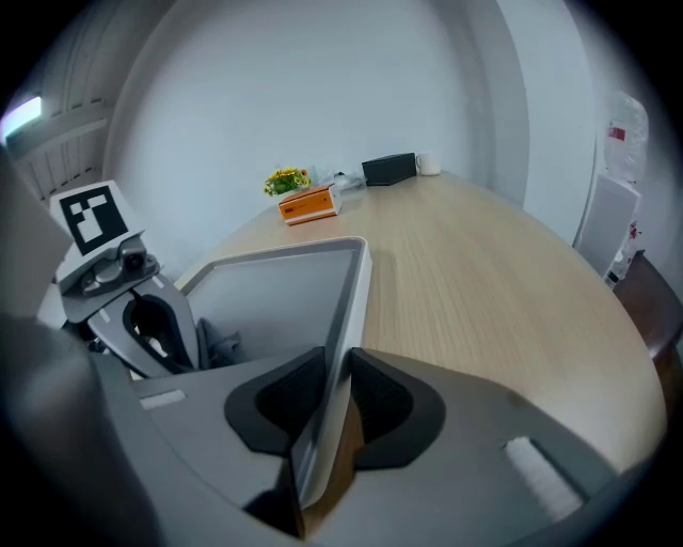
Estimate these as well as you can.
What depth would a depth sensor at the camera report for the spot at (281,162)? Roughly is fine.
The spot at (281,162) is at a depth of 76 cm.
The spot at (206,223) is how far from the spot at (281,162)? Roughly is fine.
The distance of the spot at (281,162) from the spot at (206,223) is about 88 cm.
How far is the spot at (437,396) from where the picture was taken? Roughly is fine.
The distance from the camera to the spot at (437,396) is 5 cm.
How far does the camera sit from the spot at (206,223)? Roughly is fine.
The estimated depth of the spot at (206,223) from the camera is 109 cm.
Can you tell if the spot at (355,225) is closer to the camera than the spot at (312,227)? (yes/no)
yes
Now find how far the spot at (312,227) is from the spot at (355,225). Roughly is fine.
The spot at (355,225) and the spot at (312,227) sit about 12 cm from each other.
Please give distance of the spot at (242,315) from the spot at (283,373). Roughly is fine.
The straight-line distance between the spot at (242,315) and the spot at (283,373) is 13 cm.
